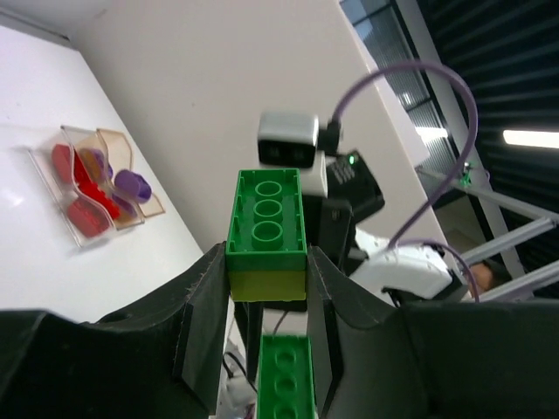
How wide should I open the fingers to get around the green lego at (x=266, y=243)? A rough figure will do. The estimated width of the green lego at (x=266, y=243) is 30 millimeters.
